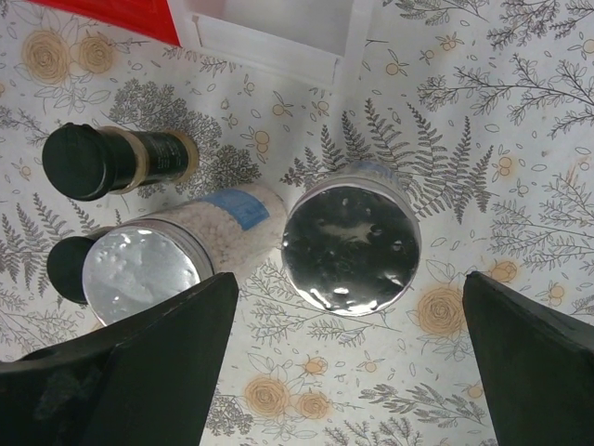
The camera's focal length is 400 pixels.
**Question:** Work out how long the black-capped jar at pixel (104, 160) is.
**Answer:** about 10.4 centimeters

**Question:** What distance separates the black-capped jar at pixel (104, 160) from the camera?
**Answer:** about 21.0 centimeters

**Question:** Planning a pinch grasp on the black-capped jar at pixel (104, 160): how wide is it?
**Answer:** about 3.8 centimeters

